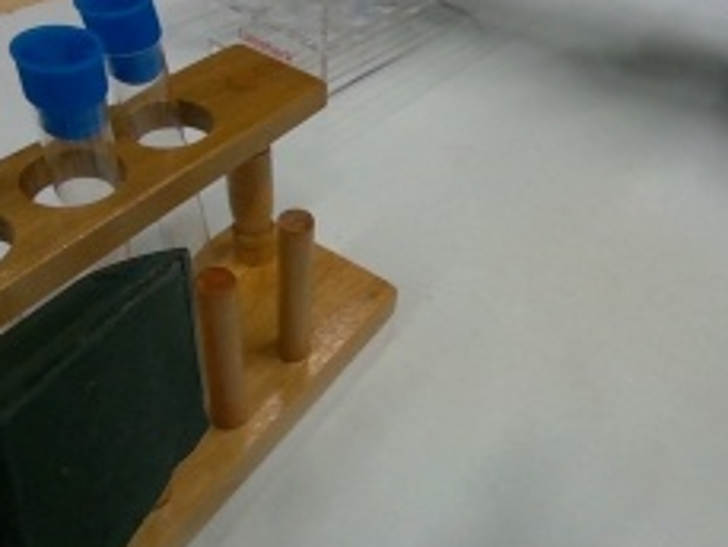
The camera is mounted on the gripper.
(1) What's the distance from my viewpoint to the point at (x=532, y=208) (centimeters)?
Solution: 30.9cm, roughly.
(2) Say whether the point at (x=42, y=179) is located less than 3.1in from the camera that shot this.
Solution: no
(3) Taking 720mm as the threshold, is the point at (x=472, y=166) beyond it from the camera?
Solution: no
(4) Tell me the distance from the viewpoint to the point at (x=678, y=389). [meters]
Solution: 0.242m or so.
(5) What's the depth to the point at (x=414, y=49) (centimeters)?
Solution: Somewhere near 40.2cm.
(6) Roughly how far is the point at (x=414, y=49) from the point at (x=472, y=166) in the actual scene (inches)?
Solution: Just about 4.4in.
